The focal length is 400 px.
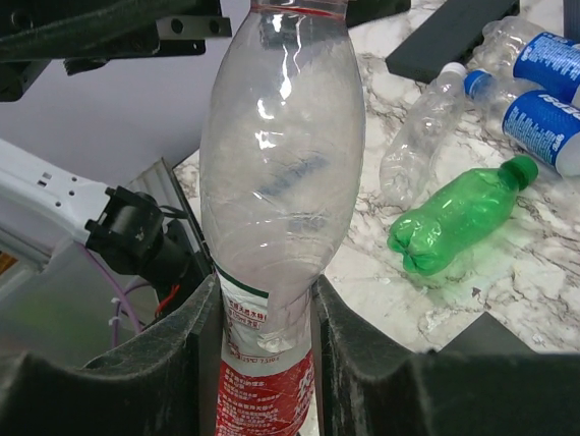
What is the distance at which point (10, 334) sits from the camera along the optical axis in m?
0.66

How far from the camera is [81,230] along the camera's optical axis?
1.417ft

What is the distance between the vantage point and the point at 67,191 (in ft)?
1.42

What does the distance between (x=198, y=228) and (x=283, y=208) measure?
0.51 metres

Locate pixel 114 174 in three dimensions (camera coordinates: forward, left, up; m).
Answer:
(0.748, 0.330, 0.081)

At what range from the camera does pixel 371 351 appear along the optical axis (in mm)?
77

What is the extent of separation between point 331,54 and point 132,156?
0.71 metres

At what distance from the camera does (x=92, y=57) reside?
0.14 meters

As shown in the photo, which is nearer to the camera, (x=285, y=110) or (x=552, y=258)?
(x=285, y=110)

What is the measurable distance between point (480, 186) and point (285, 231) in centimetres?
30.3

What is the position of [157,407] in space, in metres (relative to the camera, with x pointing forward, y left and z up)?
(0.059, 0.020, -0.029)

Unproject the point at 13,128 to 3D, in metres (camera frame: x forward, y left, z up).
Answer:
(0.630, 0.440, 0.142)

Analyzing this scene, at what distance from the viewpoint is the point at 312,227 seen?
116mm

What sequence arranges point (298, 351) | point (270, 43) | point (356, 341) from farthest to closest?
point (298, 351)
point (270, 43)
point (356, 341)

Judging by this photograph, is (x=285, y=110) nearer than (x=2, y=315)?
Yes

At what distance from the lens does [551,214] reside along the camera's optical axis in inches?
14.65

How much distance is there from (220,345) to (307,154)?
57 millimetres

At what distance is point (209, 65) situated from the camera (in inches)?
27.71

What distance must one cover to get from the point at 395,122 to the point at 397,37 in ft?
0.66

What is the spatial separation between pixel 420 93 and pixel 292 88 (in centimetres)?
49.5

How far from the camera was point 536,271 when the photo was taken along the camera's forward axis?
1.143 feet

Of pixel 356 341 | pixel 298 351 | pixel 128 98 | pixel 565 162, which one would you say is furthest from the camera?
pixel 128 98

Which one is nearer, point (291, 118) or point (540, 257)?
point (291, 118)
